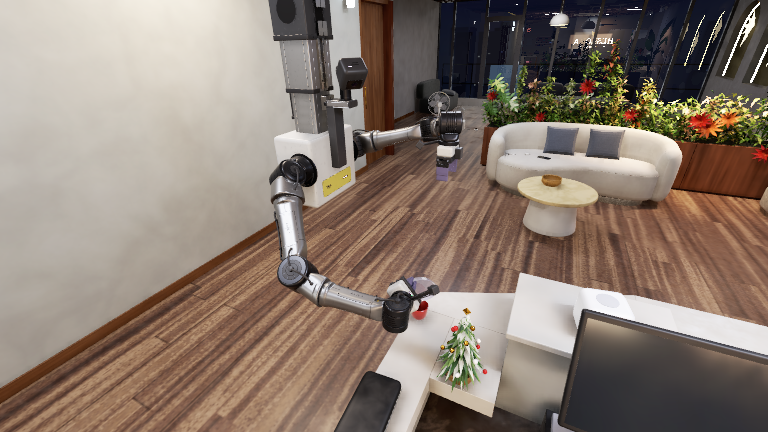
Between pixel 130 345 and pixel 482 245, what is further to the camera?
pixel 482 245

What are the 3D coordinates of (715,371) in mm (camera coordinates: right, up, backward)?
(541, -254, -543)

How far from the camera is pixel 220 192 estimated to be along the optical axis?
114.14 inches

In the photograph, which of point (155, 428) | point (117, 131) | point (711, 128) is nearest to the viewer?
point (155, 428)

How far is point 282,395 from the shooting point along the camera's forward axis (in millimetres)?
1870

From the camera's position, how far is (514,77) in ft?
30.716

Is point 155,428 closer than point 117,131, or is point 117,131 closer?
point 155,428

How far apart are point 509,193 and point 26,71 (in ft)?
14.198

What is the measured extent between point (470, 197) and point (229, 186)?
2.756 metres

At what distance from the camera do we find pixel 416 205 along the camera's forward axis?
4.022m

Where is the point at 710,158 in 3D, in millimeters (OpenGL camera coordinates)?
(3885, 684, -3958)

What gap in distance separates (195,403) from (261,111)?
7.885 feet

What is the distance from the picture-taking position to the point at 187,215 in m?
2.665

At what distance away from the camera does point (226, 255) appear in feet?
10.071

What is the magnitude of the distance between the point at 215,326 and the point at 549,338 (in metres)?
2.251

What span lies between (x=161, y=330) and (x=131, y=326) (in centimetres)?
24.4

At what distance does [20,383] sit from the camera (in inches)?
75.75

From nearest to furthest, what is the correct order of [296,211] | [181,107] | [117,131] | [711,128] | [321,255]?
[296,211] < [117,131] < [181,107] < [321,255] < [711,128]

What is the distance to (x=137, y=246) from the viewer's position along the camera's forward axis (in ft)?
7.772

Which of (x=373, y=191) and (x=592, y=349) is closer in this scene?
(x=592, y=349)

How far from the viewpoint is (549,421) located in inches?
33.58

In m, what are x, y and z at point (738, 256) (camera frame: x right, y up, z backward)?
(3.139, -0.359, -2.945)

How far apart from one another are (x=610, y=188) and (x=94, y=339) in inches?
195.86
